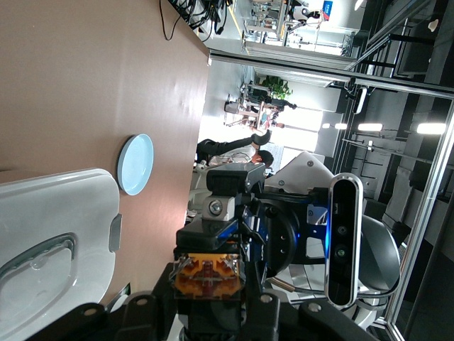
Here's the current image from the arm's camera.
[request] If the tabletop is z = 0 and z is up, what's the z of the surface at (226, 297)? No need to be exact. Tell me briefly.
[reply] The surface at (226, 297) is 386 mm above the tabletop.
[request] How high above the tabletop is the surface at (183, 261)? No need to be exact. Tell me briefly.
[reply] Measured up from the tabletop, the surface at (183, 261) is at 362 mm.
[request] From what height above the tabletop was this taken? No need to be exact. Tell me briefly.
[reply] The lens's height over the tabletop is 393 mm.
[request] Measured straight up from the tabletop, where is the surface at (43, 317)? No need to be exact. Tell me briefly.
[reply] Relative to the tabletop, the height of the surface at (43, 317) is 154 mm.
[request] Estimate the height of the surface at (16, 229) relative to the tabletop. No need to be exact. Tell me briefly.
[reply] The surface at (16, 229) is 152 mm above the tabletop.
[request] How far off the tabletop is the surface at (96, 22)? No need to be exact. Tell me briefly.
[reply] The surface at (96, 22) is 0 mm above the tabletop.
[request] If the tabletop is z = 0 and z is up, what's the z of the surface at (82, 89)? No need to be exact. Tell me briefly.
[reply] Relative to the tabletop, the height of the surface at (82, 89) is 0 mm.
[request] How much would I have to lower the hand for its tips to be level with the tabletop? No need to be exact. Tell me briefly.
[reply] To bring its tips level with the tabletop, the hand must descend 374 mm.
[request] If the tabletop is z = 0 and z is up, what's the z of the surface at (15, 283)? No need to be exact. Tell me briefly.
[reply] Relative to the tabletop, the height of the surface at (15, 283) is 153 mm.
